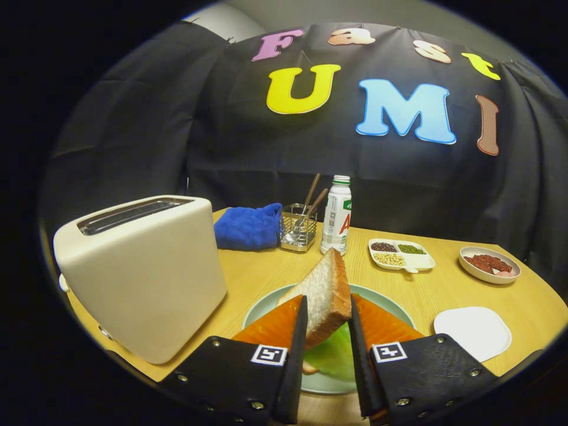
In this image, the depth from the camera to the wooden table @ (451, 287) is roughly 0.251 meters.
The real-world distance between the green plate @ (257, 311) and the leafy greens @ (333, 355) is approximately 0.109 meters.
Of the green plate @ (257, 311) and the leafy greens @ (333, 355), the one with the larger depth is the green plate.
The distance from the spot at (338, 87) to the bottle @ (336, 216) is 0.591 meters.
